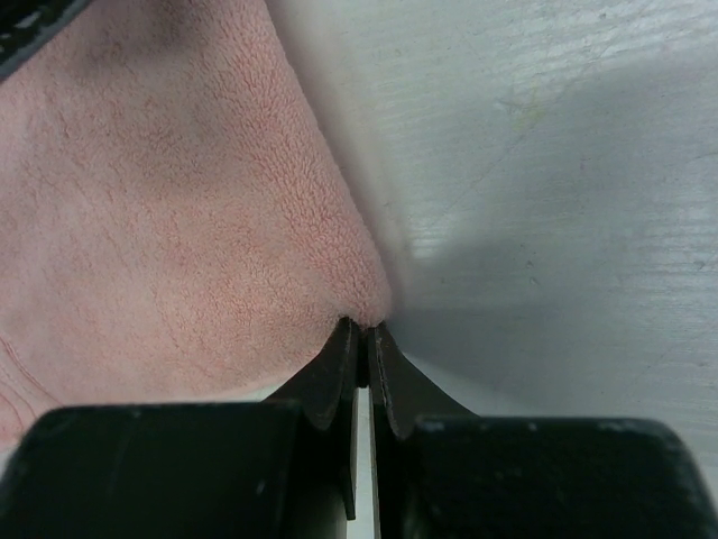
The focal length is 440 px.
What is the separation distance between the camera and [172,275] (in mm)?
158

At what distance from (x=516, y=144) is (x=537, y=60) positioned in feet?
0.07

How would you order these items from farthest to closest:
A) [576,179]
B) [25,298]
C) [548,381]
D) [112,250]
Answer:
[25,298] → [112,250] → [548,381] → [576,179]

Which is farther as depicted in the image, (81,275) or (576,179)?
(81,275)

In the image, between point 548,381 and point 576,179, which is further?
point 548,381

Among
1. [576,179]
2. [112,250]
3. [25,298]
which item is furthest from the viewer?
[25,298]

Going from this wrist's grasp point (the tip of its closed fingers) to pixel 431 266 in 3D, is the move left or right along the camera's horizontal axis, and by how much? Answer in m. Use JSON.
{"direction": "right", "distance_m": 0.021}

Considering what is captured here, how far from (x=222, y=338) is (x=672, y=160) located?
0.14 metres

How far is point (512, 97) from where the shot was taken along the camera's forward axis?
110 mm

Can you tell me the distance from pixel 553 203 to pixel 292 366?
0.330 feet

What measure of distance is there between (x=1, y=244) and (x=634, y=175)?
240 mm

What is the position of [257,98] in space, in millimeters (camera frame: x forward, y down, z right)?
(122, -50, -31)

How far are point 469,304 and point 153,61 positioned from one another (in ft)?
0.39

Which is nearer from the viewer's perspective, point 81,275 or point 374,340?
point 374,340

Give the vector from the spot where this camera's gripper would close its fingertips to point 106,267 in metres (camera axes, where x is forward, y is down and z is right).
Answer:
(0.021, -0.021, -0.100)

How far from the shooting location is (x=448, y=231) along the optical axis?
0.13 m

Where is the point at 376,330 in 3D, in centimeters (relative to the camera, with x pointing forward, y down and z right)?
(13.2, 1.6, 0.2)

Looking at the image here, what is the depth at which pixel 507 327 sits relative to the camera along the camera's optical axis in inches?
5.12

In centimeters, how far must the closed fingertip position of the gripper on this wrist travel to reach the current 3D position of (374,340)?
2.6

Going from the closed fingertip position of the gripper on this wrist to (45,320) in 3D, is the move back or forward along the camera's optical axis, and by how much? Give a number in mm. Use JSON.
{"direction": "forward", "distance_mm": 48}

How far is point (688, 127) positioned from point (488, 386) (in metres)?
0.09

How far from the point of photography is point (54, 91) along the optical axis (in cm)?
14.7

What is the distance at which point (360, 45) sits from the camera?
12.2 cm

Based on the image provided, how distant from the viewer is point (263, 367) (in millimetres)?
163

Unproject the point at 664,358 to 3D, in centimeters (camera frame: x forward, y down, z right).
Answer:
(11.4, 2.1, 7.7)

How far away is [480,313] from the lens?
13.2 centimetres

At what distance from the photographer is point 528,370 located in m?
0.13
